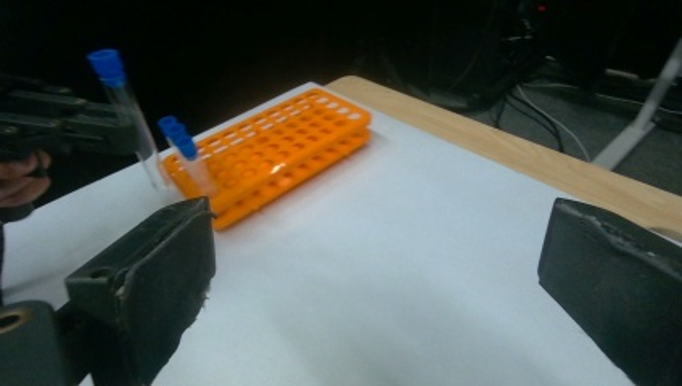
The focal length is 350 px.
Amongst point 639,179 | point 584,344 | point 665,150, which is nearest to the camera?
point 584,344

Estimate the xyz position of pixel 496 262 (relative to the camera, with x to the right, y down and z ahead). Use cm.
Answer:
(14.5, 6.6, 32.4)

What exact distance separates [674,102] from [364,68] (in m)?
1.377

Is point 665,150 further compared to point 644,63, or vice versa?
point 644,63

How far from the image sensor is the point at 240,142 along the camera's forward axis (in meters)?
0.431

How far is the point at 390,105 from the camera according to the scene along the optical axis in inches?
23.29

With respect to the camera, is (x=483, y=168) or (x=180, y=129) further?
(x=483, y=168)

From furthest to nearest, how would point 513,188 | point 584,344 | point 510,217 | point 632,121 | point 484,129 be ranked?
point 632,121 > point 484,129 > point 513,188 > point 510,217 > point 584,344

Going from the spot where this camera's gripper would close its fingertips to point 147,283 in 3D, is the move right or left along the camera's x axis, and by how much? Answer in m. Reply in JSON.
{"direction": "left", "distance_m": 0.044}

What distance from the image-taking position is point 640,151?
1.348 meters

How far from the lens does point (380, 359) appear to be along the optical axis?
0.270m

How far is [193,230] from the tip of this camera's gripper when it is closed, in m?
0.054

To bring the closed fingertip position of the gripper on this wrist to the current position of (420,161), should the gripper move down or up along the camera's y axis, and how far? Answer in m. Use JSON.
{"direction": "up", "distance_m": 0.046}

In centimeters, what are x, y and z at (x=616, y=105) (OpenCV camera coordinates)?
(128.1, -40.3, 160.6)

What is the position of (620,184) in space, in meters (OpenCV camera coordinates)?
(0.328, -0.010, 0.406)

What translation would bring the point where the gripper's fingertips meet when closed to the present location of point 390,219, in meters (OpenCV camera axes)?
(0.045, 0.023, 0.263)

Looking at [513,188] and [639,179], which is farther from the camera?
[639,179]

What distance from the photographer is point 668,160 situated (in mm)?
1301

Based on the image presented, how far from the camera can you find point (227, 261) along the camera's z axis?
0.355m

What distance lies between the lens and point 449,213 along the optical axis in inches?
14.76

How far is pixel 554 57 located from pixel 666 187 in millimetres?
892

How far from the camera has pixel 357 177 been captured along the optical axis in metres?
0.431

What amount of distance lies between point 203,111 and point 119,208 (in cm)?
63.8

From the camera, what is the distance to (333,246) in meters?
0.356

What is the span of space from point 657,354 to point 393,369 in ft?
0.749

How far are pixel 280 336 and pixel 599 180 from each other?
40.2 cm

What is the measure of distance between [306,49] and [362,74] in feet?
1.256
